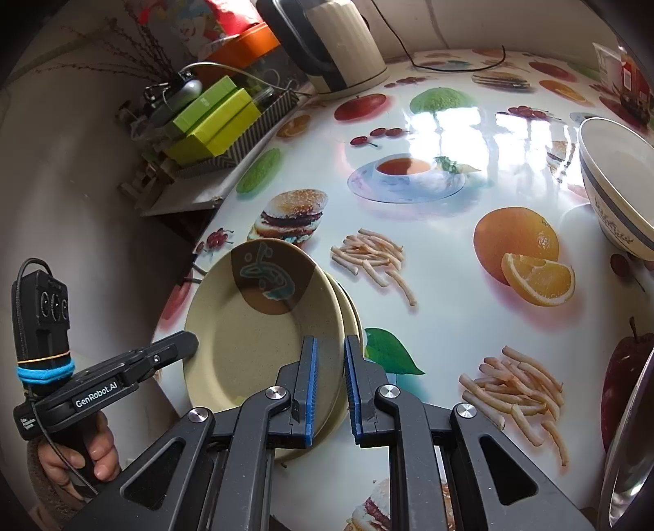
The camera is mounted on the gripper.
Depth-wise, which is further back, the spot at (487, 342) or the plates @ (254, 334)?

the plates @ (254, 334)

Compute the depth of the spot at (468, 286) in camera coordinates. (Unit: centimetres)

about 13.7 cm

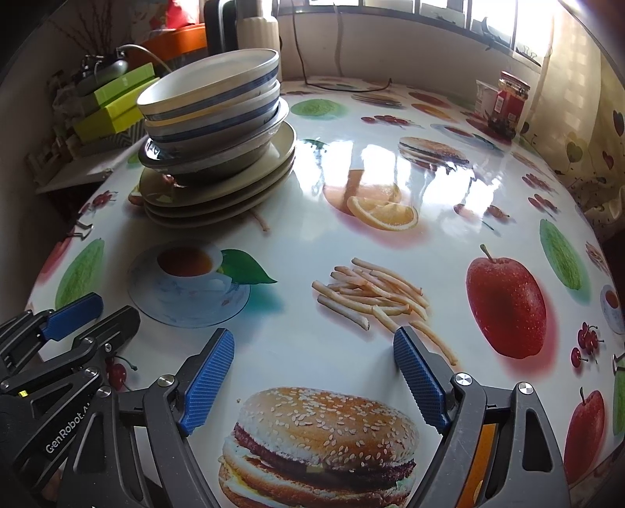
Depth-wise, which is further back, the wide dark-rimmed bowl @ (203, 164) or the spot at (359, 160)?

the spot at (359, 160)

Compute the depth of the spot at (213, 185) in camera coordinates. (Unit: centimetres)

about 15.4 cm

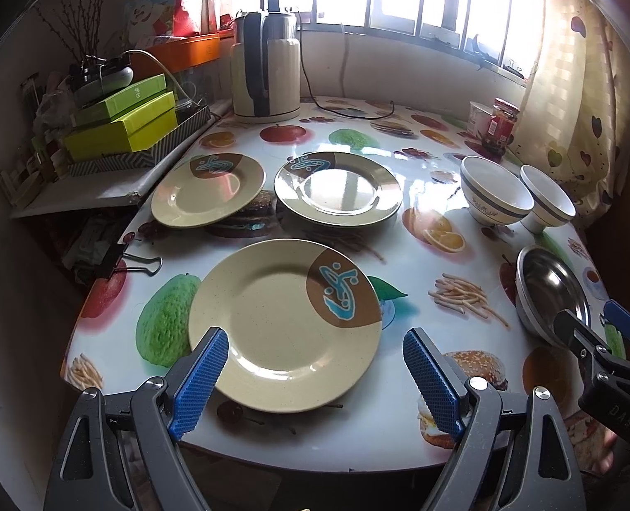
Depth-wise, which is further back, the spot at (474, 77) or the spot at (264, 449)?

the spot at (474, 77)

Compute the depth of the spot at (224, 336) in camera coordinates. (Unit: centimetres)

about 10.6 cm

